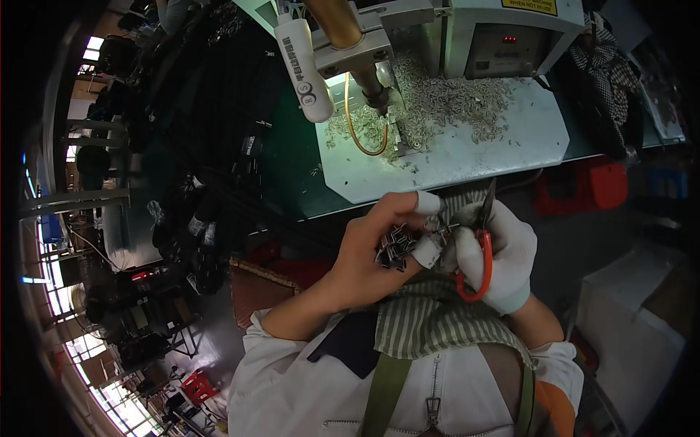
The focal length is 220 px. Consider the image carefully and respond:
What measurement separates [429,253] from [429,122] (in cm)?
19.1

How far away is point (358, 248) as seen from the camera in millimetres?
179

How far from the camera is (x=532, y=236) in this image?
150mm

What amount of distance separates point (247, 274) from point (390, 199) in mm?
720

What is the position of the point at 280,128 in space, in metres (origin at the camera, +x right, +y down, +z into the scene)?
(-0.138, -0.153, 0.333)

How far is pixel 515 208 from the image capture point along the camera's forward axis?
986mm

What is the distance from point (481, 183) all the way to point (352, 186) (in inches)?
12.03

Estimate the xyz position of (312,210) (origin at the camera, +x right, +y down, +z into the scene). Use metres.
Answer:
(-0.079, -0.015, 0.346)

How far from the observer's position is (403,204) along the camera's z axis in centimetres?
16.6

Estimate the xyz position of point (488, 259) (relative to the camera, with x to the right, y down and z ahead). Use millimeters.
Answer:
(100, 31, 157)

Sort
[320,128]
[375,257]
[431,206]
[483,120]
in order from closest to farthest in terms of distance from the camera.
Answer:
[431,206]
[375,257]
[483,120]
[320,128]

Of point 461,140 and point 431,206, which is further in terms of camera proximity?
point 461,140

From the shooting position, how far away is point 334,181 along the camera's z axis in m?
0.32

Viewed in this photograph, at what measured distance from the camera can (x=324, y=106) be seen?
142 millimetres

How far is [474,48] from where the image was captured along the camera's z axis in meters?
0.20

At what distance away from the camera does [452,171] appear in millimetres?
274

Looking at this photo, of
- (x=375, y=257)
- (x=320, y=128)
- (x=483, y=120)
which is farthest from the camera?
(x=320, y=128)

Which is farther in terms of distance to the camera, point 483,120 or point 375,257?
point 483,120

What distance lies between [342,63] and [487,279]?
18.3cm

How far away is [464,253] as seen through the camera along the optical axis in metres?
0.17

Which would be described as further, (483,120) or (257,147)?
(257,147)

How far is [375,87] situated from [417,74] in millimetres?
184

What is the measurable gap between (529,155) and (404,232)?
227 mm
